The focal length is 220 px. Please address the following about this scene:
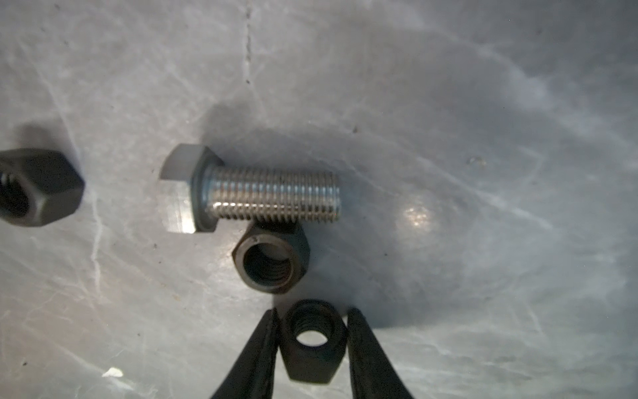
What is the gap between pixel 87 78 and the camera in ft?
0.242

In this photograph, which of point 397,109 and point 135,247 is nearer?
point 397,109

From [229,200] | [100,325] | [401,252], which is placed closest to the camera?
[229,200]

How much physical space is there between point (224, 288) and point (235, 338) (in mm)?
27

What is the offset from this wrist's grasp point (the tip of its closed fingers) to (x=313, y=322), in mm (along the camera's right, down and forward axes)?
(2, 0, 0)

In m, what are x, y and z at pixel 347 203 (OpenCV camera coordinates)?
(0.013, 0.003, 0.080)

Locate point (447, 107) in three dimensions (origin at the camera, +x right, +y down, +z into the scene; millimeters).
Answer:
(41, -24, 68)

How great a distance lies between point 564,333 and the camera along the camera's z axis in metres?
0.090

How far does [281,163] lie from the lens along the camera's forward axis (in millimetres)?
77

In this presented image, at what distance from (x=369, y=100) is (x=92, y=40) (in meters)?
0.088

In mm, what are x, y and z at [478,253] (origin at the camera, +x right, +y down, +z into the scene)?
(61, 20, 82)

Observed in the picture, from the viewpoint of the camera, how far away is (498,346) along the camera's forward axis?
3.73 inches

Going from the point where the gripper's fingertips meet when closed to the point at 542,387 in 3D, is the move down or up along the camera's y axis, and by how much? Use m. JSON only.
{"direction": "down", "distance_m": 0.031}

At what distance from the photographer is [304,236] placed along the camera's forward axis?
82mm

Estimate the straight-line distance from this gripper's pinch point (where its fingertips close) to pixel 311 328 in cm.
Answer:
0.3

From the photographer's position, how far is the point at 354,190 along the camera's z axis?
7.8 centimetres

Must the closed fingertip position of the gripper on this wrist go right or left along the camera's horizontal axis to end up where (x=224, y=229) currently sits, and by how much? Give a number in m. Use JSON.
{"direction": "left", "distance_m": 0.033}

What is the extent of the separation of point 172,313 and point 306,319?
0.063m

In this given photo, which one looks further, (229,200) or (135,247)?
(135,247)

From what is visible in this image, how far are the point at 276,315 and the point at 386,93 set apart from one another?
0.287ft

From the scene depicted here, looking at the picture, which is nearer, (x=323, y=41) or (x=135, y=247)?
(x=323, y=41)

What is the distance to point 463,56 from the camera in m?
0.063

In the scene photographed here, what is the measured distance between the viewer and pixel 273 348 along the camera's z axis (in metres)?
0.086

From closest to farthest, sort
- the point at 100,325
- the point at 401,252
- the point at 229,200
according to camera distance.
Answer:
the point at 229,200, the point at 401,252, the point at 100,325

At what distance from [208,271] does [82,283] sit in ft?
0.207

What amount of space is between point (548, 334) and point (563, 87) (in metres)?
0.090

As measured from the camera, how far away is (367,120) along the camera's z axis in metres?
0.071
